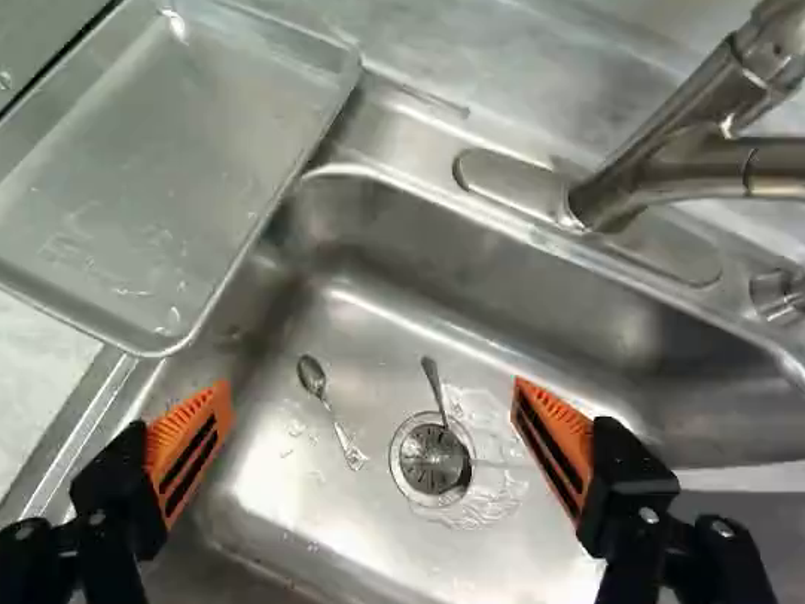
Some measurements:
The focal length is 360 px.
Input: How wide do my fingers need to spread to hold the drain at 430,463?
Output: 0.101 m.
